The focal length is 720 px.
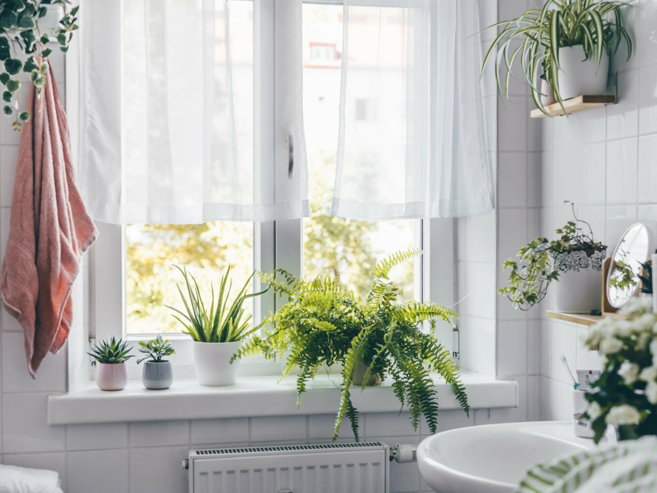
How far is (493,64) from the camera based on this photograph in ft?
6.89

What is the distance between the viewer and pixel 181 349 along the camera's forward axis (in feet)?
6.94

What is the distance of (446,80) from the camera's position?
2.07 m

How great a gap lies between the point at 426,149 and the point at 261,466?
3.20 ft

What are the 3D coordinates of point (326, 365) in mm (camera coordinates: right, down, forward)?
(-7, 334, 2024)

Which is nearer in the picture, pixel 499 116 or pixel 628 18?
pixel 628 18

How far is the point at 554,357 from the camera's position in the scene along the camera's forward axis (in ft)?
6.68

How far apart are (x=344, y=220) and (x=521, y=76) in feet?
2.19

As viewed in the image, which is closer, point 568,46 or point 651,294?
point 651,294

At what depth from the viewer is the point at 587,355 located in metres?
1.86

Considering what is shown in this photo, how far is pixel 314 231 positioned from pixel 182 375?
22.7 inches

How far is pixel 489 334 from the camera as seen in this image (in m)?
2.11

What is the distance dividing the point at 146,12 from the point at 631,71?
4.08 ft

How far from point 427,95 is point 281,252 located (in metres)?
0.62

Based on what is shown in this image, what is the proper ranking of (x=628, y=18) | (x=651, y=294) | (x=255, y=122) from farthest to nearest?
(x=255, y=122) → (x=628, y=18) → (x=651, y=294)

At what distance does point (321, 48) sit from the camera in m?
2.16

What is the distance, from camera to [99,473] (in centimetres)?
187

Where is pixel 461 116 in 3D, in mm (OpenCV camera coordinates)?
(384, -375, 2082)

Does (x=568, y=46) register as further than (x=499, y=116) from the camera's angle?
No

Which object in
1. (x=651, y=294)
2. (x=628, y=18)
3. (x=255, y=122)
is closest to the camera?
(x=651, y=294)

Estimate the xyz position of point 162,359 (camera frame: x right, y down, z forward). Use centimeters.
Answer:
(-46, 31, 202)

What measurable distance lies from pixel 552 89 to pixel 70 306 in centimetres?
134

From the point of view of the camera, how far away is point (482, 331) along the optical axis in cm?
215
